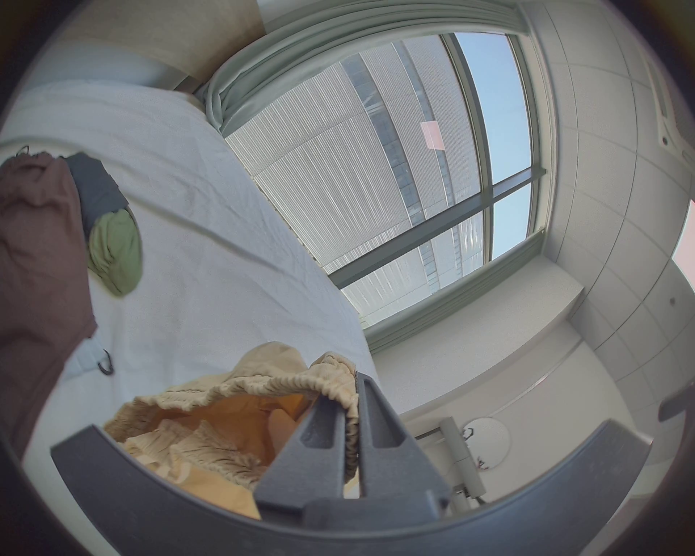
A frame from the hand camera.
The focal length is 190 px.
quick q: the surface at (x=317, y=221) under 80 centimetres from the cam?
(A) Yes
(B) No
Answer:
B
